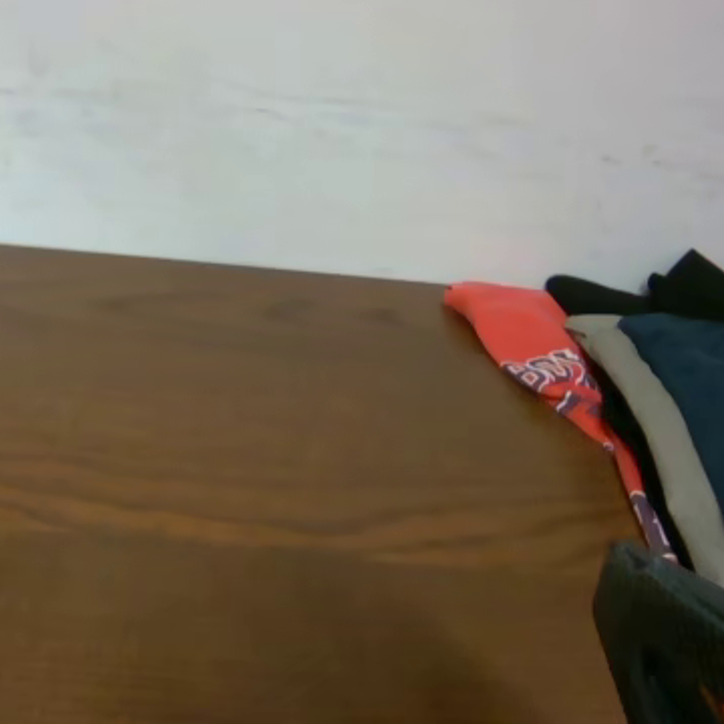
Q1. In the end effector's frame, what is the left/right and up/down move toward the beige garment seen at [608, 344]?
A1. The gripper should go 239 mm to the right and 112 mm down.

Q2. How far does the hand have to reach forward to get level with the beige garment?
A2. 356 mm in the pointing direction.

